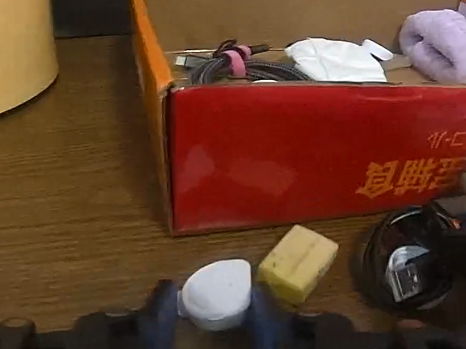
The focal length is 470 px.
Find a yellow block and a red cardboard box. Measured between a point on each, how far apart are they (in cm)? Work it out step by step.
Yellow block: at (297, 255), depth ~ 17.9 cm
Red cardboard box: at (343, 163), depth ~ 19.1 cm
Difference in the image plane ~ 4.2 cm
Depth difference = 19.1 - 17.9 = 1.2 cm
Total distance = sqrt(difference in the image plane**2 + depth difference**2) = sqrt(4.2**2 + 1.2**2) = 4.4 cm
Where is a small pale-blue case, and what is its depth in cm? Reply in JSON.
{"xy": [219, 295], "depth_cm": 15.0}
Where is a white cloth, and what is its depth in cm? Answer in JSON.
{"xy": [333, 59], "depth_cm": 34.5}
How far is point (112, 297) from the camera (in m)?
0.172
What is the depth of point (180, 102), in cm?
15.6
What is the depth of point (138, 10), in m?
0.240
